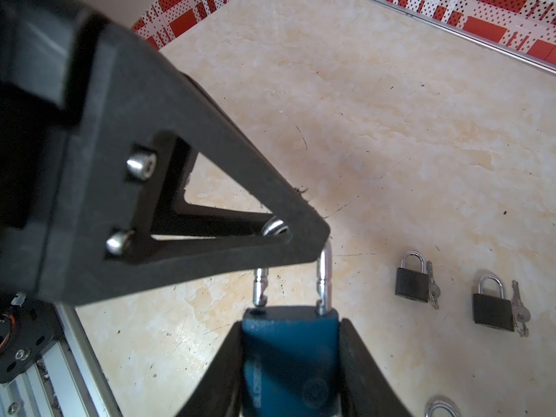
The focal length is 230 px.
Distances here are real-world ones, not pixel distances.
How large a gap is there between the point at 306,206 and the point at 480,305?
0.270m

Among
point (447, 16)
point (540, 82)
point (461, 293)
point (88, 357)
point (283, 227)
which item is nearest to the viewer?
point (283, 227)

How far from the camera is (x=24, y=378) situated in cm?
28.4

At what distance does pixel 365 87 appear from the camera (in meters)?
0.381

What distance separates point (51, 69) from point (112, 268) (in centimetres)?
4.4

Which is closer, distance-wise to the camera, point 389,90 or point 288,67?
point 389,90

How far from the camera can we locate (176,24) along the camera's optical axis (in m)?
0.553

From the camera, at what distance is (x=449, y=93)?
352 mm

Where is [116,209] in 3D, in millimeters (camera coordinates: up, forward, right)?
(0, 60, -40)

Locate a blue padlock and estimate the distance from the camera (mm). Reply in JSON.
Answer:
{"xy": [288, 358], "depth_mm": 84}

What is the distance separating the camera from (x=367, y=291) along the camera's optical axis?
0.266 meters

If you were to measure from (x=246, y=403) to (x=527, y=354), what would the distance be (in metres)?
0.300

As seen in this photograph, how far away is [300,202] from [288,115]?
33.3 cm

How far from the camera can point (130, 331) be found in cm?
29.0

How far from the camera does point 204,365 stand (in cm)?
26.4

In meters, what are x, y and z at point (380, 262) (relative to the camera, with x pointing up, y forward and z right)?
(-0.060, 0.275, 0.123)

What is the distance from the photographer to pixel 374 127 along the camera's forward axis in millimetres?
348
